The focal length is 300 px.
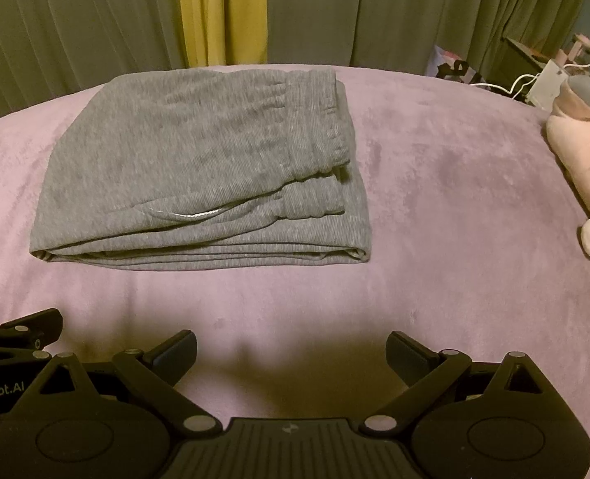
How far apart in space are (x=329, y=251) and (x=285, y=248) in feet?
0.124

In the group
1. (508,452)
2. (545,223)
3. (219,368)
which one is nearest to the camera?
(508,452)

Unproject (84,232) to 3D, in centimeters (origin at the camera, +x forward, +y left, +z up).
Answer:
(24.8, 20.4, 1.2)

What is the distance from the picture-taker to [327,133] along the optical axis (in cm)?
26.4

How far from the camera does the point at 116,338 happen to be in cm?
24.0

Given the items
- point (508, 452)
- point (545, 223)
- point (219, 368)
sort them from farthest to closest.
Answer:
point (545, 223), point (219, 368), point (508, 452)

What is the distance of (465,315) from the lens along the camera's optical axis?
0.841 ft

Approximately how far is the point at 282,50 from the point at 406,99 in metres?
0.789

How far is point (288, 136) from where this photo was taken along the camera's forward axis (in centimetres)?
27.2

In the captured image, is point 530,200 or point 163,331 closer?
point 163,331

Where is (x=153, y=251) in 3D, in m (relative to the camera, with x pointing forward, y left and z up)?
(0.270, 0.134, -0.009)

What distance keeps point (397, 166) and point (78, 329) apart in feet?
1.291

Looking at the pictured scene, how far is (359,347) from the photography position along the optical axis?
0.244 meters

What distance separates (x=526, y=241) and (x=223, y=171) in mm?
362

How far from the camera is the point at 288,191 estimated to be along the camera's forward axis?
0.864ft

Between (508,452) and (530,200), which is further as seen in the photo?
(530,200)

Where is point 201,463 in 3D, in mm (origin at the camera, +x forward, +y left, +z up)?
(42, 17, -40)

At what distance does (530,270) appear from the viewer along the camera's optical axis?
11.30 inches

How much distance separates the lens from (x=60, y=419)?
0.143ft

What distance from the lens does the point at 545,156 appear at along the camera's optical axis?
1.254 ft

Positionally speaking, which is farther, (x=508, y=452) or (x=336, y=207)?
(x=336, y=207)

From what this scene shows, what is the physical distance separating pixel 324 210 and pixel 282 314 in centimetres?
9.7

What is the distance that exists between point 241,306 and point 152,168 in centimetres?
16.7
